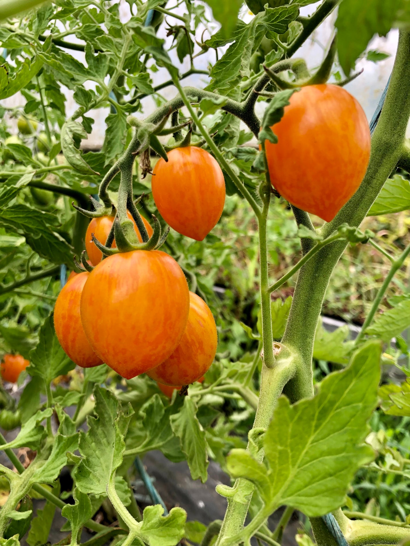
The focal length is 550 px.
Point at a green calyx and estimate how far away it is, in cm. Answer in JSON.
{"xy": [131, 238], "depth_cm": 26.2}
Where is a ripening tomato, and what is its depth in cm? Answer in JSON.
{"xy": [319, 150], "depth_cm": 20.8}
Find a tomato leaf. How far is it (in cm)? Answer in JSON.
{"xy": [317, 441], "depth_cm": 20.2}
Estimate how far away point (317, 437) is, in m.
0.20
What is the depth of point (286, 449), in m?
0.20
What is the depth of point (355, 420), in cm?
19.3
